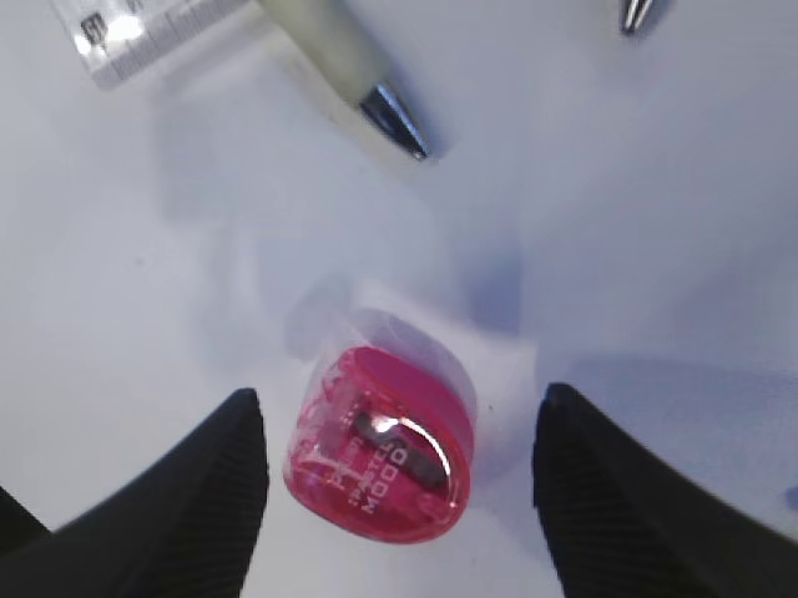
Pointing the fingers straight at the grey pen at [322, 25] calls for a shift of 1.3 centimetres to the left and 6.8 centimetres up.
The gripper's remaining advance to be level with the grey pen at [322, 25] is 2.6 centimetres.
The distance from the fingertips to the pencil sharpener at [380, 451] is 1.5 centimetres.
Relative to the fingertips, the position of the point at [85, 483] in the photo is lower.
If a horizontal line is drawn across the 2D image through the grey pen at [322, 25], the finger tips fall below it.
